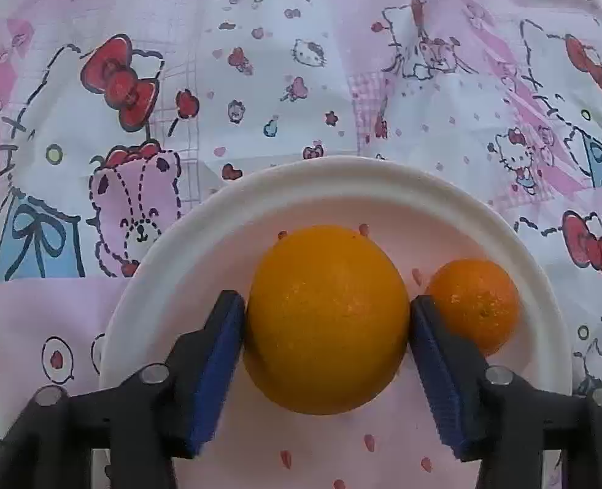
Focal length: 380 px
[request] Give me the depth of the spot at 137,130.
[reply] 15.6 cm
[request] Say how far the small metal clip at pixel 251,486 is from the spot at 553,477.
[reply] Not in this picture
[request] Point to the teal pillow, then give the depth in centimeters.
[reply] Teal pillow not found
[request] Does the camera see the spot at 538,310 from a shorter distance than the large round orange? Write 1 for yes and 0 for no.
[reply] 0
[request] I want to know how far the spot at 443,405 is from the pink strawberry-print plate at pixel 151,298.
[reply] 10.3 cm
